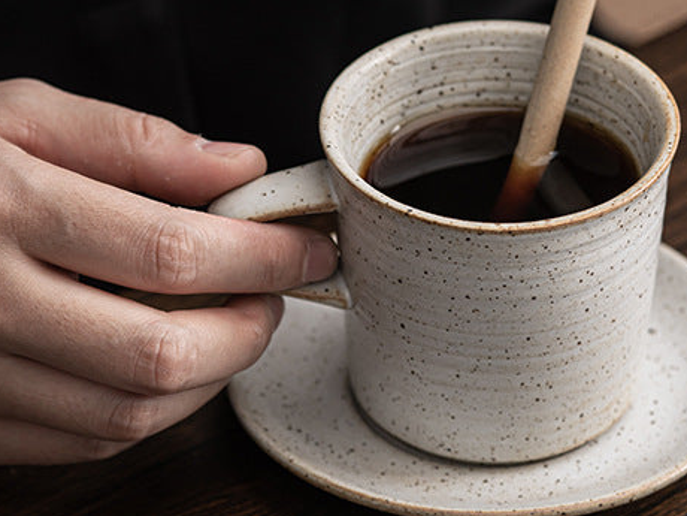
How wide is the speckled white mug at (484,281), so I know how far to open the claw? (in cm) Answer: 9.7 cm
